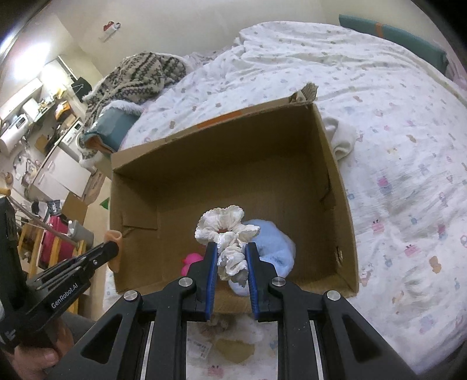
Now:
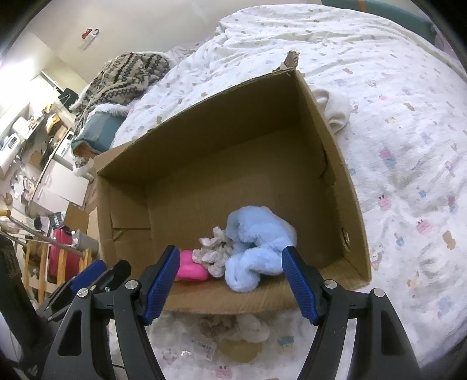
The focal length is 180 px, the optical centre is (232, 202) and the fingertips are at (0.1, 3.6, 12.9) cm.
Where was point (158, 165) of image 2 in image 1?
[173, 171]
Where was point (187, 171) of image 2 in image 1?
[200, 180]
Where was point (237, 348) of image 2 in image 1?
[233, 348]
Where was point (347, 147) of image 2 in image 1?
[349, 173]
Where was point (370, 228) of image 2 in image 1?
[362, 248]
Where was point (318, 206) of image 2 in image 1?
[317, 225]
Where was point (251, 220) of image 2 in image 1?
[258, 232]
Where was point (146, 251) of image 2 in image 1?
[152, 250]
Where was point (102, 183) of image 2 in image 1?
[116, 180]
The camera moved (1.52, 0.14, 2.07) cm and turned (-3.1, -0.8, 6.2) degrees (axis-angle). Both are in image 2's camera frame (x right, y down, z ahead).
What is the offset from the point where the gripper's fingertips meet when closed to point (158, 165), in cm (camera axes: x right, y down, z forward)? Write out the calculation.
Match in image 1: (173, 171)
Lens distortion: too large to triangulate
Estimated depth ≈ 24.4 cm
Right of the camera ≈ -10.8 cm
Down from the camera ≈ -5.4 cm
Offset = (right, down, depth) − fingertips = (-10.8, -5.4, 24.4) − (0.1, 3.6, 12.9) = (-10.9, -9.0, 11.5) cm
Between the fingers? no
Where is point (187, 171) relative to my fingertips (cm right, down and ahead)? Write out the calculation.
Match in image 1: (200, 180)
Lens distortion: small
Without the rotation = (200, 180) rotated by (3.1, 0.8, -6.2) degrees = (200, 174)
Disparity in x = 200 − 187 = 13 px
Pixels from centre = 200 − 232 = -32 px
Depth = (focal length × move right − pixels from centre × move ahead) ÷ disparity = (180 × 1.52 − (-32) × 2.07) ÷ 13 = (273.6 − (-66.24)) ÷ 13 = 339.84 ÷ 13 = 26.1 cm
Right of the camera ≈ -6.7 cm
Down from the camera ≈ -4.8 cm
Offset = (right, down, depth) − fingertips = (-6.7, -4.8, 26.1) − (0.1, 3.6, 12.9) = (-6.8, -8.4, 13.2) cm
Between the fingers? no
